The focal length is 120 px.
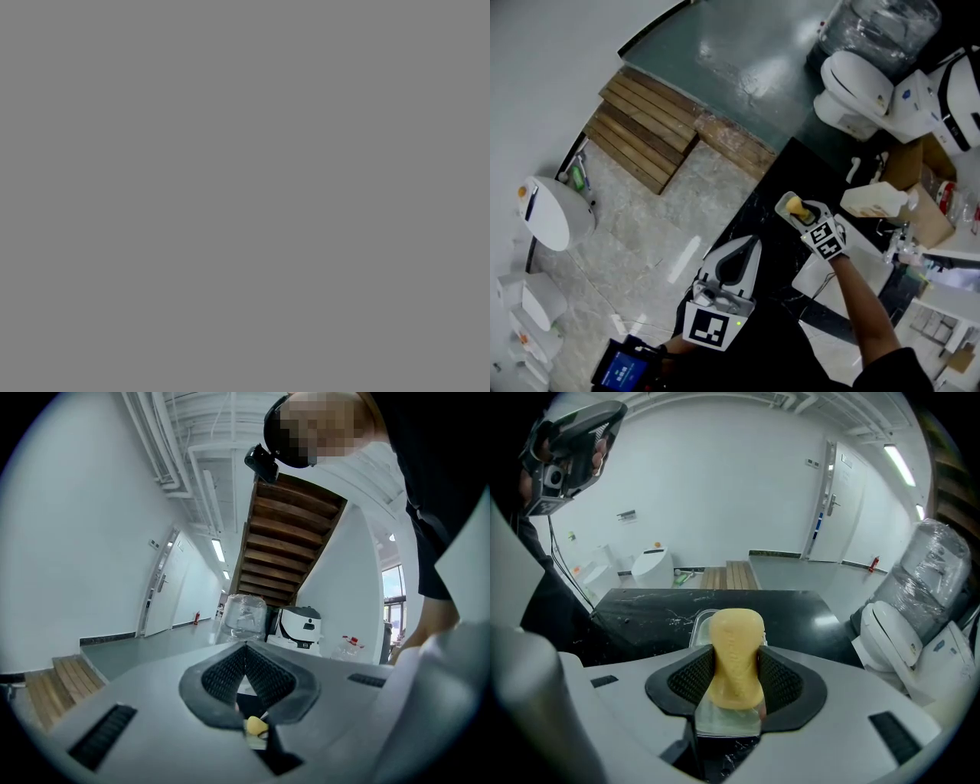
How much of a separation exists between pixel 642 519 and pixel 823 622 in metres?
2.125

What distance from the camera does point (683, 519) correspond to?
4.436 ft

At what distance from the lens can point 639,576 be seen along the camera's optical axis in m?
1.033

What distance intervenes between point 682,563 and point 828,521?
242.0 centimetres

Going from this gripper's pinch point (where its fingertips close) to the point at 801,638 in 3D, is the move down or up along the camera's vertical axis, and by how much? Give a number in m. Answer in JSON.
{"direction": "down", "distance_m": 0.026}

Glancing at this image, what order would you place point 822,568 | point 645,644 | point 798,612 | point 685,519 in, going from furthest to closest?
point 822,568 > point 685,519 > point 798,612 > point 645,644

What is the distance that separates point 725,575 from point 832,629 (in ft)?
5.210

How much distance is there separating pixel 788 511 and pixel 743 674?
1857mm

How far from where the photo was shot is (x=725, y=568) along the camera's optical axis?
1830 mm

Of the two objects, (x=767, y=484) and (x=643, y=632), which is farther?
(x=767, y=484)

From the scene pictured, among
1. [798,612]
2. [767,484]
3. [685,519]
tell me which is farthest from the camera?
[685,519]

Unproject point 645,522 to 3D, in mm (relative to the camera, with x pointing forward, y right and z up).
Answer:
(1282, -1296, 966)

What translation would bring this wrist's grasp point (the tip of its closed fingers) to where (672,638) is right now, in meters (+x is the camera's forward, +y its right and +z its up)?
(0.041, -0.084, -0.019)

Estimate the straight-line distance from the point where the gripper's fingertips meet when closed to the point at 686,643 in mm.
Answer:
76

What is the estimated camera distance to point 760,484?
1131mm

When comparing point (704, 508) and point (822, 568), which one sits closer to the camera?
point (704, 508)

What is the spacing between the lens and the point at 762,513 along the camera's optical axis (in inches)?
54.13

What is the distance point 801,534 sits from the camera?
155.2cm

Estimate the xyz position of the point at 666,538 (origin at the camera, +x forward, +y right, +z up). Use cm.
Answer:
(148.6, -102.4, 75.3)

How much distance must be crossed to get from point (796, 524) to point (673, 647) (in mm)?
1947

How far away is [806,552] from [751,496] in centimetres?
124.4

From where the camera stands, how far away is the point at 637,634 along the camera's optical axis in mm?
144

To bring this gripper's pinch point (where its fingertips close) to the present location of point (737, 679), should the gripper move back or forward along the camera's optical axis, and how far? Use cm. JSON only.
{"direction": "back", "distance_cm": 2.1}

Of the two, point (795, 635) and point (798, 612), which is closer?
point (795, 635)

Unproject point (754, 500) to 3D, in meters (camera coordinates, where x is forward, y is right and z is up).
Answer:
(1.266, 0.244, 1.136)

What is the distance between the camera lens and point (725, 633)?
0.300ft

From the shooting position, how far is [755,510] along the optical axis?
1.349 m
